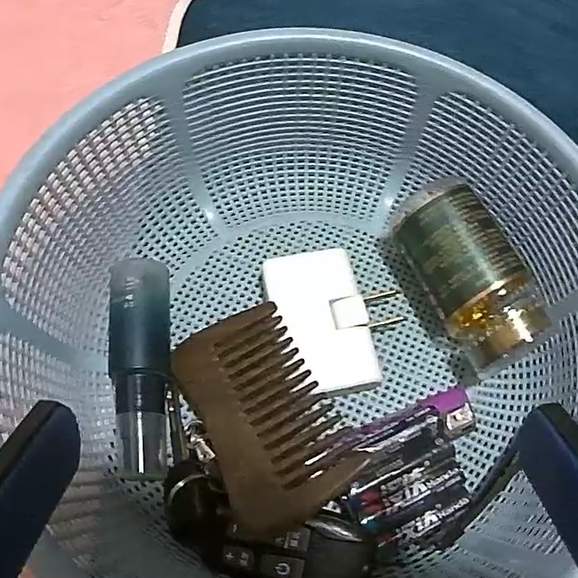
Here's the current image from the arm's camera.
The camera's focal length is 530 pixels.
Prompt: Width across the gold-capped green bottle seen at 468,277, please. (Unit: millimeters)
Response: 44 mm

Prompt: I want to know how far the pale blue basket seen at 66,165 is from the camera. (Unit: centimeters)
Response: 19.3 cm

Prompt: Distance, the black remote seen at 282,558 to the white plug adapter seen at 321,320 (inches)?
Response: 3.8 in

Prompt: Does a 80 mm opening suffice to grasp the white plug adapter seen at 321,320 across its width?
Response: yes

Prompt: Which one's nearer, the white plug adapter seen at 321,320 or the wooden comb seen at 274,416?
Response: the wooden comb

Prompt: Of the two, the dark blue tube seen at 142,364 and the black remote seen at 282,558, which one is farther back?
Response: the dark blue tube

